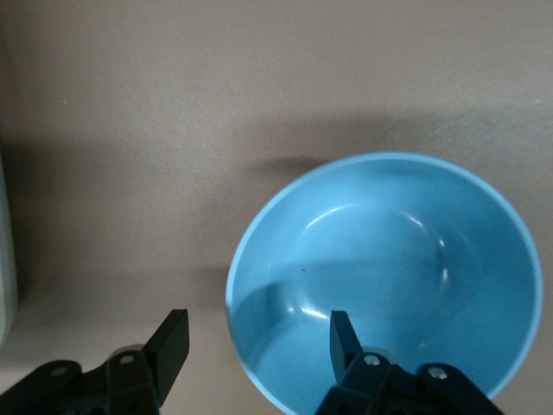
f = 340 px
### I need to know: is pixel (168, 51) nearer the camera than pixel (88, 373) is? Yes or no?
No

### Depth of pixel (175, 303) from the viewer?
Roughly 20.3 centimeters

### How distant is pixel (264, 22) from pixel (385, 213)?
Roughly 11.9 centimeters

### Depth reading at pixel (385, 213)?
Roughly 18.4 centimeters

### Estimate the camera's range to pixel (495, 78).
Roughly 17.5 centimeters

